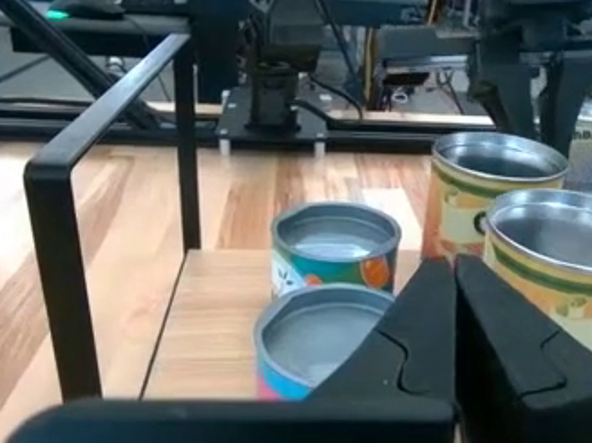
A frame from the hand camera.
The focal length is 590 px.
**Question:** I'd like the distance from the camera to point column 522, row 382.
A. 12.7cm B. 6.0cm
**Answer:** B. 6.0cm

**Question:** How much distance separates the camera from point column 379, row 266?
A. 66.2cm B. 28.6cm C. 43.5cm D. 18.8cm
**Answer:** B. 28.6cm

**Question:** Need depth of point column 9, row 127 from the camera.
A. 145.1cm B. 70.3cm
**Answer:** B. 70.3cm

**Question:** Depth of point column 212, row 268 from the viewer?
A. 61.3cm B. 38.1cm
**Answer:** B. 38.1cm

**Question:** How far does point column 58, row 340 lie from the point of view of this shot?
A. 9.0cm B. 18.4cm
**Answer:** B. 18.4cm

